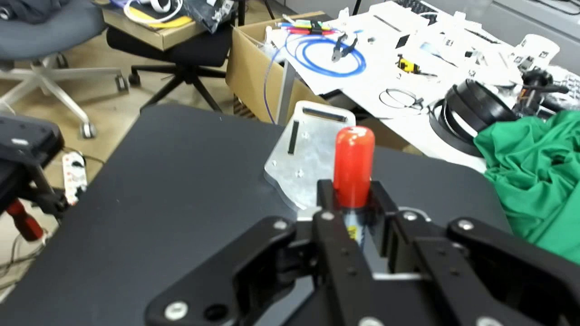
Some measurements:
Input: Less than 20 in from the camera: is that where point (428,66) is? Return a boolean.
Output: false
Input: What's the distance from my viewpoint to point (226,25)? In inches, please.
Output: approx. 62.2 in
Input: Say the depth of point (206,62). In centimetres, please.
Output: approx. 149.2 cm
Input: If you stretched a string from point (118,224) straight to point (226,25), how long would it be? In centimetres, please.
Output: approx. 134.0 cm
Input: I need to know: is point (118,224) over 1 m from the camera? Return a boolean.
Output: false
